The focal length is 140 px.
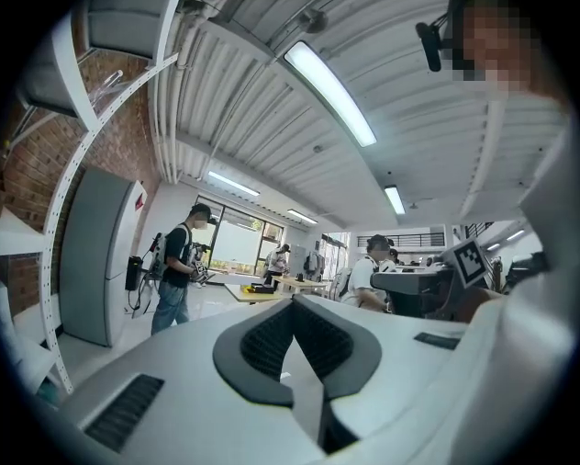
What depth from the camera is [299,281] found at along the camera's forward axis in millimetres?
3099

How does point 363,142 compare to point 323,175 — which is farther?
point 323,175

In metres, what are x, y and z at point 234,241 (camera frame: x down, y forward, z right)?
(0.292, 4.432, -1.843)

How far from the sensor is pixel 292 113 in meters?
1.397

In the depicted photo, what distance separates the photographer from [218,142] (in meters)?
1.731

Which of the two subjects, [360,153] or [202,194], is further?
[202,194]

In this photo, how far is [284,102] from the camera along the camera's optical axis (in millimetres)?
1262

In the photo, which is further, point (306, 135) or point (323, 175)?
point (323, 175)

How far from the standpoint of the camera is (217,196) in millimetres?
3993

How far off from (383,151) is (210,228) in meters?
4.619

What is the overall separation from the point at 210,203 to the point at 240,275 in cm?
251.4

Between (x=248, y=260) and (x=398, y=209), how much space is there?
4554mm

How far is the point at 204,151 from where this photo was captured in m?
2.000

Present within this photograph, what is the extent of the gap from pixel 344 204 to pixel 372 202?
706mm

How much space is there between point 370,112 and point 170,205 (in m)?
4.600

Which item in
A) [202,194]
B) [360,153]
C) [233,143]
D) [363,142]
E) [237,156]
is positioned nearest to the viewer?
[363,142]

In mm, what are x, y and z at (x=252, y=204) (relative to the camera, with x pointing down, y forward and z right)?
(-953, 4583, -1264)

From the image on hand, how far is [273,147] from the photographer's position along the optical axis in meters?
2.038

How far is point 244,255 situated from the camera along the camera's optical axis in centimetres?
461.4

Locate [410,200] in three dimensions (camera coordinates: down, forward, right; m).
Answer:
(-0.719, 2.543, 2.757)

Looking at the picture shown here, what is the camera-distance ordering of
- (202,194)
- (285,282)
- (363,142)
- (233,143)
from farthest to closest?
(202,194)
(285,282)
(233,143)
(363,142)

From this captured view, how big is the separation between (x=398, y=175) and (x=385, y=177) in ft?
0.770

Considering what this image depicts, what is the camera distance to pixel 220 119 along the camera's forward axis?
5.042 feet
